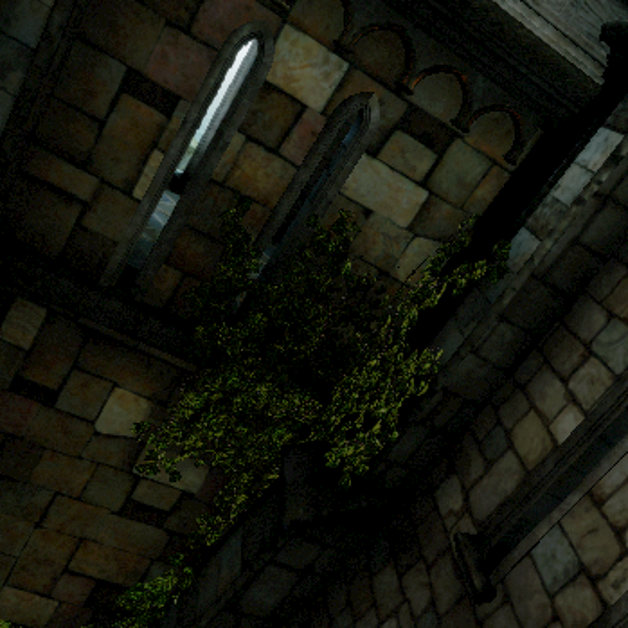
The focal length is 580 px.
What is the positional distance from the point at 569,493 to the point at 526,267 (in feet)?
5.14

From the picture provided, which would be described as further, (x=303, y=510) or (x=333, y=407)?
(x=333, y=407)

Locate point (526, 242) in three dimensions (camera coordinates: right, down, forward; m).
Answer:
(1.64, -0.57, 4.37)

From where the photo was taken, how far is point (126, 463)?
5.81 meters

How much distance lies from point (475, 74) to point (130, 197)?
2933 millimetres

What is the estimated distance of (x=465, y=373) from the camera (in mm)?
4544

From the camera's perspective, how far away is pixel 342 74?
171 inches

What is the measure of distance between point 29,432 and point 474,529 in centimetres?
403

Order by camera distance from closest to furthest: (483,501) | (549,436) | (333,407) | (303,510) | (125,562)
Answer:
1. (549,436)
2. (483,501)
3. (303,510)
4. (333,407)
5. (125,562)

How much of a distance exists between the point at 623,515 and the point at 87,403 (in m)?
4.44

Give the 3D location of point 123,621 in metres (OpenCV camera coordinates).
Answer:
(-2.00, 3.22, 6.41)

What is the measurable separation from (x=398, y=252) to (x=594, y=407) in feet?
6.88

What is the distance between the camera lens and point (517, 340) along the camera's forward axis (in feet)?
14.6

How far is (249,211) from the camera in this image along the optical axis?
4.83 meters

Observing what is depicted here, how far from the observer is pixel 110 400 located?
217 inches

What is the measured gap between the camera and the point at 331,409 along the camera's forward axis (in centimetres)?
556

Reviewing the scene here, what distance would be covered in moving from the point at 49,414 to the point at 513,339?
164 inches

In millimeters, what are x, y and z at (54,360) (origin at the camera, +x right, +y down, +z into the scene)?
(-2304, 396, 5264)

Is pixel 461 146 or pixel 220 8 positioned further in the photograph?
pixel 461 146

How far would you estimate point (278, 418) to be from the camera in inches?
224

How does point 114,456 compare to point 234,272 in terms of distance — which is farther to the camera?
point 114,456

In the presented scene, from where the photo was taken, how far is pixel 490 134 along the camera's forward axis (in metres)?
4.66

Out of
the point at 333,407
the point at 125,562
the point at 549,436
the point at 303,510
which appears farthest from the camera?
the point at 125,562
